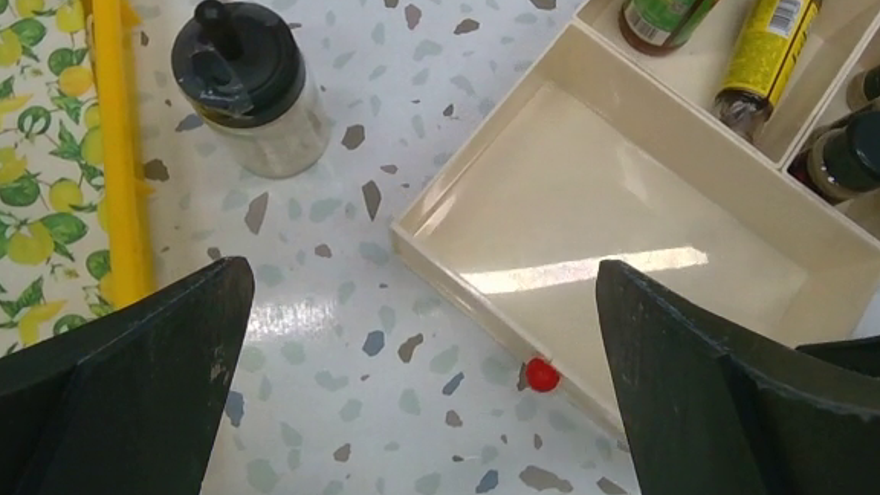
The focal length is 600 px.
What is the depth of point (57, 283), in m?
0.331
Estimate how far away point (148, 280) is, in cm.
35.5
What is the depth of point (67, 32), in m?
0.375
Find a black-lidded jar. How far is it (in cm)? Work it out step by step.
Pixel: (865, 155)
Edges: (846, 126), (866, 191)
Apparent size = sqrt((866 - 846)**2 + (191 - 126)**2) = 68 px
Physical size ~ 3.8 cm
Distance from the camera = focal length * physical size / apparent size = 600 * 3.8 / 68 = 33.5 cm
